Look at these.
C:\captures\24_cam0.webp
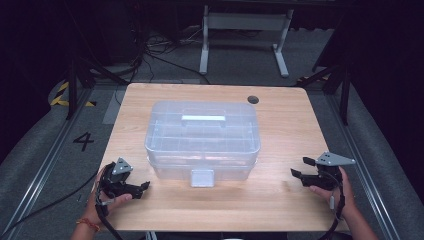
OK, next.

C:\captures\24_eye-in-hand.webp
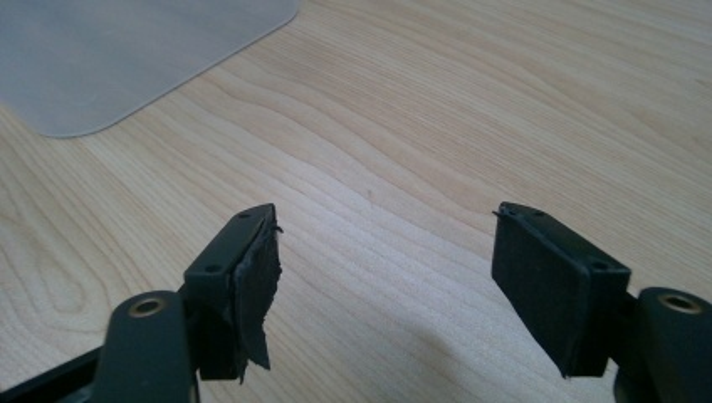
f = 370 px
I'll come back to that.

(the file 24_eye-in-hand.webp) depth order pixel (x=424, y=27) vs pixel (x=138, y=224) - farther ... Pixel (x=424, y=27)
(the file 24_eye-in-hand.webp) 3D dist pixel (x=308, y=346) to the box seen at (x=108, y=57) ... 0.205 meters
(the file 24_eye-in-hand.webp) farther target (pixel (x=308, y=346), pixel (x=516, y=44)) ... Pixel (x=516, y=44)
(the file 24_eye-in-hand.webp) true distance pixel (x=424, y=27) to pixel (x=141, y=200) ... 0.196 meters
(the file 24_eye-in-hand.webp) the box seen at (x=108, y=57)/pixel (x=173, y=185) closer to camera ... Pixel (x=173, y=185)
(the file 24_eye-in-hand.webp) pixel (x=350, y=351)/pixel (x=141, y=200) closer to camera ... Pixel (x=350, y=351)
